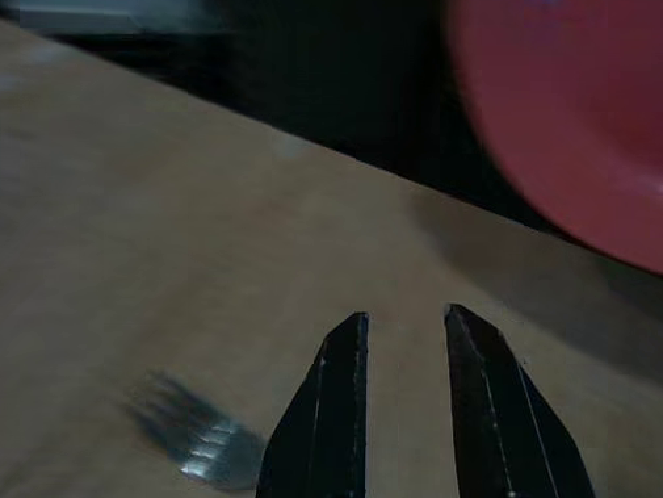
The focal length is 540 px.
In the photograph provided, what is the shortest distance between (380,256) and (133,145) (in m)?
0.16

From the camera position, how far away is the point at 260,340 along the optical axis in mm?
242

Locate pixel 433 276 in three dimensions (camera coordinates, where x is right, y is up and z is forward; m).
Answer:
(0.054, -0.014, 0.279)

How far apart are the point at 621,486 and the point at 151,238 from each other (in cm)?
23.9

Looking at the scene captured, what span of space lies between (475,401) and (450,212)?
0.25 metres

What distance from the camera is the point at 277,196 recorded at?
1.029 feet

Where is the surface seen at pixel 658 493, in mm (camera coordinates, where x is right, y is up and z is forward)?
(129, -97, 205)

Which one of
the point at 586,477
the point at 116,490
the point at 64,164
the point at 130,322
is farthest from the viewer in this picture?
the point at 64,164

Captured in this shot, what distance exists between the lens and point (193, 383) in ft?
0.74

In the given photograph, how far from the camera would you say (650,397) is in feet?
0.77

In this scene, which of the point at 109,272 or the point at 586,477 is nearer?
the point at 586,477

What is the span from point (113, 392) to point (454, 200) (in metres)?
0.21

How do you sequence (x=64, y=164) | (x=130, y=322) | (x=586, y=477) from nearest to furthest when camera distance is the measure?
(x=586, y=477) < (x=130, y=322) < (x=64, y=164)

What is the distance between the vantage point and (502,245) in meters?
0.30

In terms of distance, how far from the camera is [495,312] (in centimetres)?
26.5

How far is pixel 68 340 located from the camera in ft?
0.76

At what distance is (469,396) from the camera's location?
0.277 ft

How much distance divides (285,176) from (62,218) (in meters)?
0.12

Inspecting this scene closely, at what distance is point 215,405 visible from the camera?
21.8 cm

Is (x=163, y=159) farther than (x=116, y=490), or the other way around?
(x=163, y=159)

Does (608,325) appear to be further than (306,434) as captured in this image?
Yes

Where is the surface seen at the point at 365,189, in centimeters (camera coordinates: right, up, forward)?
(2.1, 3.6, 32.6)

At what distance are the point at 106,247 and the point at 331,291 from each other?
0.11 metres
